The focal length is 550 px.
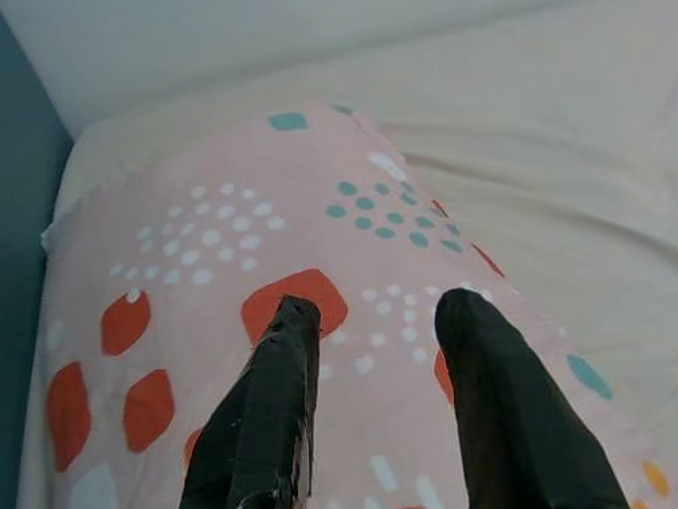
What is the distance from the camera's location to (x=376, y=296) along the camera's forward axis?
0.24 metres

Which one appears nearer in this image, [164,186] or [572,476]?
[572,476]

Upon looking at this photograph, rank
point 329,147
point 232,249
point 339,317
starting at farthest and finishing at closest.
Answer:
1. point 329,147
2. point 232,249
3. point 339,317

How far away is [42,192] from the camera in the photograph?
465mm

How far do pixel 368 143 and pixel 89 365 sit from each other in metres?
0.19

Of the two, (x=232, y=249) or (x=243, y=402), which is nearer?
(x=243, y=402)

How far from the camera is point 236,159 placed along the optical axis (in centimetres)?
30.6

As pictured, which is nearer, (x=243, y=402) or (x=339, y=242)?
(x=243, y=402)

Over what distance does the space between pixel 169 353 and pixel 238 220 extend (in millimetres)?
74

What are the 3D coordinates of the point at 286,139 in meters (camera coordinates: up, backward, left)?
(0.066, -0.313, 0.029)

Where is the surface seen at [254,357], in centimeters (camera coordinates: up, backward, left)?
(-1.6, -8.3, 1.3)

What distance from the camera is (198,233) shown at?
0.905ft

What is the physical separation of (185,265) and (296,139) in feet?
0.33

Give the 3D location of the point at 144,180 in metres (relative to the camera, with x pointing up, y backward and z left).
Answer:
(0.043, -0.317, 0.113)

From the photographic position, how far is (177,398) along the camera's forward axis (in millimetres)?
226

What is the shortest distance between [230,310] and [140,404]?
5.7 centimetres

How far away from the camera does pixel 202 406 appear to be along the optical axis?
218 millimetres

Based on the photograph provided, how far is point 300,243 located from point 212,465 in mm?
196

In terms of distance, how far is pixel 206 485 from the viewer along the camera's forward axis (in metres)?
0.06

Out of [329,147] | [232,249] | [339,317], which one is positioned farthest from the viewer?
[329,147]

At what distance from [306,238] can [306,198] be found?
2.7cm

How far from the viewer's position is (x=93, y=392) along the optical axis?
25.5 cm

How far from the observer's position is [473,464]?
0.08 meters
